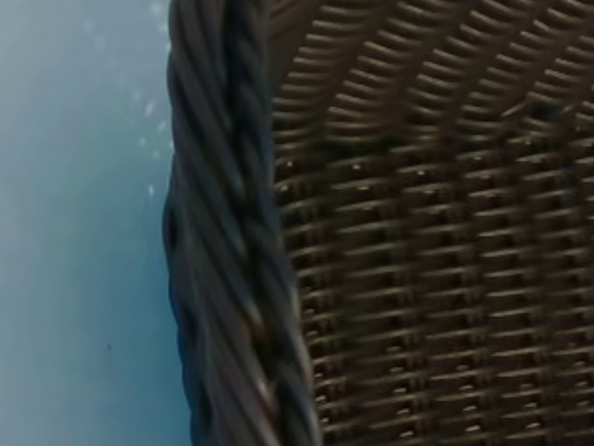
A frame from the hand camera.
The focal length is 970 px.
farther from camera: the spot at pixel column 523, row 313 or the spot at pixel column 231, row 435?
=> the spot at pixel column 523, row 313
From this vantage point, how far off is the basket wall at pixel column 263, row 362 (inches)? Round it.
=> ~5 inches
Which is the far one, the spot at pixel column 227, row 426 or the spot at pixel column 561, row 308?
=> the spot at pixel column 561, row 308
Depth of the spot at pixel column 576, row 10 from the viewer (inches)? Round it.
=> ~7 inches
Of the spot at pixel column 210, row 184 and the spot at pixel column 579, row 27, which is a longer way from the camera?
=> the spot at pixel column 579, row 27
